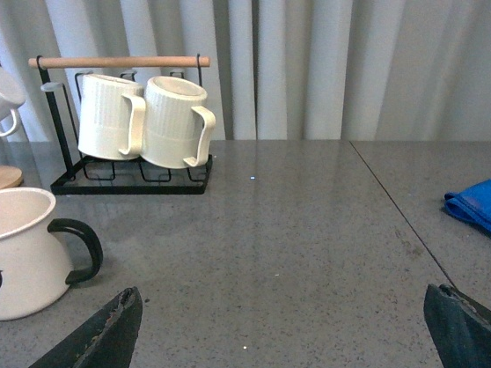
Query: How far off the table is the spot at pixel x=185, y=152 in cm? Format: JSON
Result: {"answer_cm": 7.0}
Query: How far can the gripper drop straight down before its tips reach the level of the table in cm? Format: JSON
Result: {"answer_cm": 15.8}
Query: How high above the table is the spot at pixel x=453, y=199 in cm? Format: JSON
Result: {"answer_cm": 2.1}
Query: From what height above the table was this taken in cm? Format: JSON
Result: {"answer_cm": 22.8}
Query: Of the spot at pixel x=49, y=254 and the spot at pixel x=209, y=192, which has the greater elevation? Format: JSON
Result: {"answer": "spot at pixel x=49, y=254"}
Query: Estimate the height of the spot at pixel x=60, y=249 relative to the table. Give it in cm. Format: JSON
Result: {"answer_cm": 5.0}
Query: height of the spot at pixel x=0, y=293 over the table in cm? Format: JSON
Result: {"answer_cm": 3.7}
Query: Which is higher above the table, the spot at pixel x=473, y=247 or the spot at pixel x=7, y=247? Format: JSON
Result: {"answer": "spot at pixel x=7, y=247"}
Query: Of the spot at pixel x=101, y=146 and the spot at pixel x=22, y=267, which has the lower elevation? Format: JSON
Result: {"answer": "spot at pixel x=22, y=267"}
